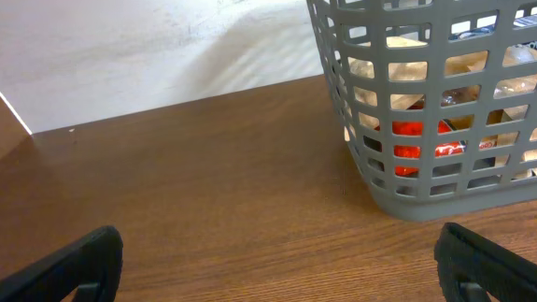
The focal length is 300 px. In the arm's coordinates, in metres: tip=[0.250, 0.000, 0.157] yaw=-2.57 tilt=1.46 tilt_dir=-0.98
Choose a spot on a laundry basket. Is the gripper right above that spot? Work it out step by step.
Laundry basket: at (435, 15)
Spot straight below the gripper: below the image
Error right in the image ≈ 0.088 m
Error up in the image ≈ 0.110 m
Image right, in the arm's axes = (cos(yaw), sin(yaw)) = (cos(-2.57), sin(-2.57)) = (-0.841, -0.541)
Image up, in the arm's axes = (-sin(yaw), cos(yaw)) = (0.541, -0.841)
Move = error right × image right + error up × image up = 0.088 × (-0.841, -0.541) + 0.110 × (0.541, -0.841) = (-0.014, -0.140) m
New position = tip + move = (0.250, 0.000) + (-0.014, -0.140) = (0.236, -0.140) m
Length of the move = √((-0.014)² + (-0.140)²) = 0.141 m
Lined up (within 0.02 m)? 0.141 ≥ 0.02, so no
